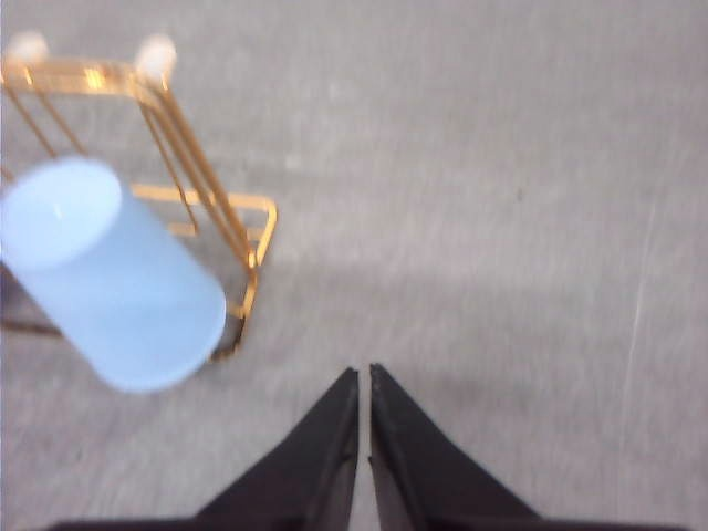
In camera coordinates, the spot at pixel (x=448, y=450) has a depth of 8 centimeters.
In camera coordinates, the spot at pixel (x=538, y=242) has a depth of 37 centimeters.
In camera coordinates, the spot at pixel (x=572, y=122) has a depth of 42 centimeters.
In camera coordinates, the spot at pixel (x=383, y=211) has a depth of 39 centimeters.
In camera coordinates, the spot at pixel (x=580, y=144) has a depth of 41 centimeters.
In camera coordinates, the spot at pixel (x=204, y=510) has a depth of 7 centimeters.
